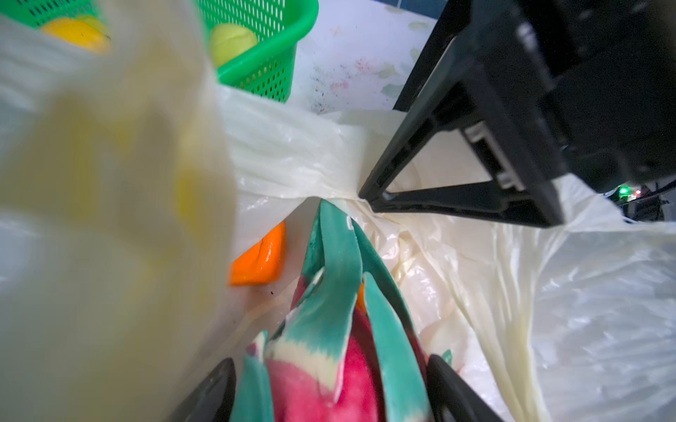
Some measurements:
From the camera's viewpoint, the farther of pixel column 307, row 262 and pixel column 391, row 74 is pixel column 391, row 74.
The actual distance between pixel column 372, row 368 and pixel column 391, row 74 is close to 396 millimetres.
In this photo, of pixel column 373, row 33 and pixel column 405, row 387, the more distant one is pixel column 373, row 33.
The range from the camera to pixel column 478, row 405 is 66 millimetres.
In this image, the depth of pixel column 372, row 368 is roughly 68 millimetres.
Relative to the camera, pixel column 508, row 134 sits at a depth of 68 millimetres.
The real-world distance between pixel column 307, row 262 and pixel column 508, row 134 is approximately 80 millimetres.
